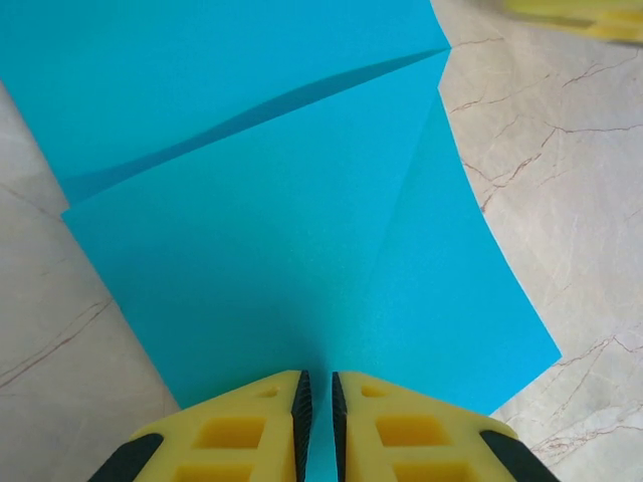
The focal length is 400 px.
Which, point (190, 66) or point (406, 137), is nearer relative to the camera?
point (190, 66)

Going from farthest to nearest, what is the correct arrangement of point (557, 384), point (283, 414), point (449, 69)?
point (557, 384), point (449, 69), point (283, 414)

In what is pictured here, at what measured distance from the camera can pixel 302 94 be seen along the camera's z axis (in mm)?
90

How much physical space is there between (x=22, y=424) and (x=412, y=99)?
4.32 inches

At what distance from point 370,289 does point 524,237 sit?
6.3 centimetres

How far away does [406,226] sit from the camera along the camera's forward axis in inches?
4.09

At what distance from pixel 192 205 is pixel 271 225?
0.017 m

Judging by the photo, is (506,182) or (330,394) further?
(506,182)

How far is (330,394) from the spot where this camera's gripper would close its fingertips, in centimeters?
0.5

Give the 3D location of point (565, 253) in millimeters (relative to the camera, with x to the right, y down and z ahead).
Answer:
(88, 4, 137)

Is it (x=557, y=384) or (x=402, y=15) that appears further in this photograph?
(x=557, y=384)

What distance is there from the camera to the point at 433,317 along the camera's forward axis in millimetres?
109

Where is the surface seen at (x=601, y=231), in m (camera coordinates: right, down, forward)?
(0.107, -0.004, 0.146)

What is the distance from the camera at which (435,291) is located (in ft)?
0.358

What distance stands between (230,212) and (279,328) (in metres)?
0.028

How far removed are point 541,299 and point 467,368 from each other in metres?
0.040

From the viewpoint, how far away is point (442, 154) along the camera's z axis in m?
0.109

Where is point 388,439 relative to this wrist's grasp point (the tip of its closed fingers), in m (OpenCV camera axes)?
(0.012, 0.000, -0.022)

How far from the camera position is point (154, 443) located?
0.198ft

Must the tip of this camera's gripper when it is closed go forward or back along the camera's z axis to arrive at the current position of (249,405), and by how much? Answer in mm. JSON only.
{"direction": "back", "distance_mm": 21}

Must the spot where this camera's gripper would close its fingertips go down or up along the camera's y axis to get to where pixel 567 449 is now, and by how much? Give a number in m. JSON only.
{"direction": "down", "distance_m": 0.040}

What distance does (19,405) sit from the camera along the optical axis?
0.069m

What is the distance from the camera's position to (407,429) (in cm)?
7.0

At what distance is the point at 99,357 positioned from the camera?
7.5 centimetres

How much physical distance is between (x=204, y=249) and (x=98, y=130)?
29 mm

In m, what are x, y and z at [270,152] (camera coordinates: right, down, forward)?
(-0.010, -0.020, 0.086)

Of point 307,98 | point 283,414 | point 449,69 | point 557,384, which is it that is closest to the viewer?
point 283,414
